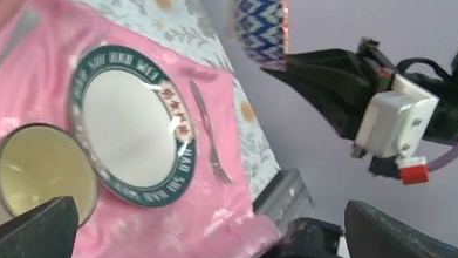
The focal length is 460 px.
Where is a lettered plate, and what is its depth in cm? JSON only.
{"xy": [130, 114], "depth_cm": 55.7}
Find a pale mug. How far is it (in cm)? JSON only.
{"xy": [36, 165], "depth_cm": 35.8}
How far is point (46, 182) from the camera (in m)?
0.368
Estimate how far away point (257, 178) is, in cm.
77.1
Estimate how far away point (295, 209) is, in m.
0.849
